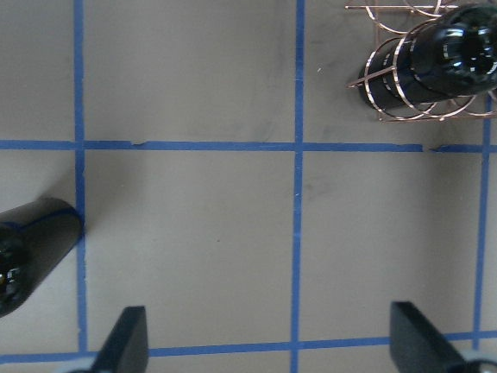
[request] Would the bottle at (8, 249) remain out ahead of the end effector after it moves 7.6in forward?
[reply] No
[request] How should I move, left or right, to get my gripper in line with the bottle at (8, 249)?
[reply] Left
